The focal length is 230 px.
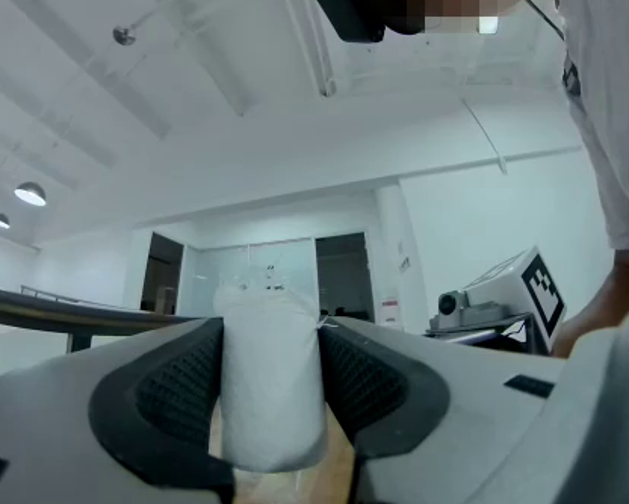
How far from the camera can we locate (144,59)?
6.328ft

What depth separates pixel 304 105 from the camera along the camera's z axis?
2.968 meters

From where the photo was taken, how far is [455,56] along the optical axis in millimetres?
2348

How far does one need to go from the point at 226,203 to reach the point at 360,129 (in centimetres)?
203.2

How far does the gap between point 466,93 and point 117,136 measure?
6153 millimetres

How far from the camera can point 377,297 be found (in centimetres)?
424.4

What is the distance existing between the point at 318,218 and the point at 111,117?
4.700 meters

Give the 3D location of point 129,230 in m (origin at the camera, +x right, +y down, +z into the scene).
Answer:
(-3.351, -0.274, 3.320)

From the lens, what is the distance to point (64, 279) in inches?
132.17

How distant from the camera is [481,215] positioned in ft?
7.421

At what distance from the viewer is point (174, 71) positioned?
2.270m

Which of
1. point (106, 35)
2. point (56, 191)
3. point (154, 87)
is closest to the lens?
point (106, 35)

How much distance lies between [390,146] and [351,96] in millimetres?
1080

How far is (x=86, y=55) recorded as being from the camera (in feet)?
4.845

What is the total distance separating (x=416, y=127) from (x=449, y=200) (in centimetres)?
101.4

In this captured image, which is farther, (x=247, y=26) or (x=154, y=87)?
(x=154, y=87)

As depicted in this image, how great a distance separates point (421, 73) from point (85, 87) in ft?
17.521

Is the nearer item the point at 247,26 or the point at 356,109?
the point at 247,26

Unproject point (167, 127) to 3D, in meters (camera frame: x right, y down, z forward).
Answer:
(-2.741, -2.305, 3.301)

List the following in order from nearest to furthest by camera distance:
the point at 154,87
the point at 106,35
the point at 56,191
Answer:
the point at 106,35, the point at 154,87, the point at 56,191

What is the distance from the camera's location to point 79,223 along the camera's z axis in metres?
3.474

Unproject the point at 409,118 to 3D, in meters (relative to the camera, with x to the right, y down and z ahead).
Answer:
(1.292, -1.655, 2.616)
